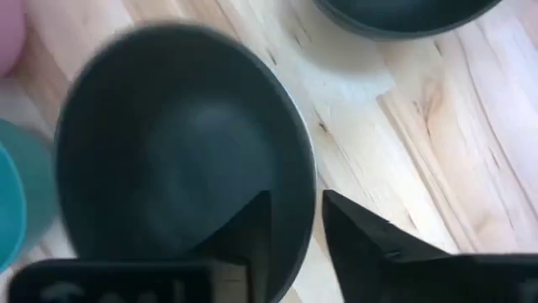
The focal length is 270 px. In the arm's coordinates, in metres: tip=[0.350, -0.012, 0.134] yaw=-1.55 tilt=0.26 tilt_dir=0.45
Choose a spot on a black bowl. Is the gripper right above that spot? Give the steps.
Black bowl: pixel (181, 138)
Where the gripper would land: (299, 154)
Error right in the image ≈ -0.078 m
Error up in the image ≈ 0.020 m
Image right, in the arm's axes = (cos(yaw), sin(yaw)) = (cos(-1.55), sin(-1.55)) = (0.021, -1.000)
Image up, in the arm's axes = (-sin(yaw), cos(yaw)) = (1.000, 0.021)
Move = error right × image right + error up × image up = -0.078 × (0.021, -1.000) + 0.020 × (1.000, 0.021) = (0.018, 0.078) m
New position = tip + move = (0.350, -0.012) + (0.018, 0.078) = (0.368, 0.066) m
Length of the move = √(0.018² + 0.078²) = 0.080 m
Lined up (within 0.02 m)? 0.080 ≥ 0.02, so no
